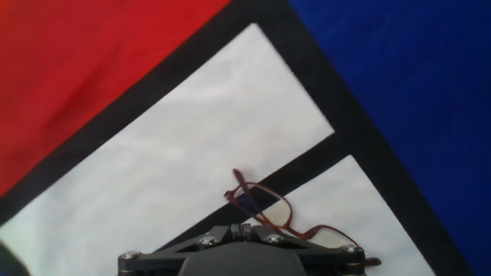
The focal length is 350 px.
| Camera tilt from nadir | 17° |
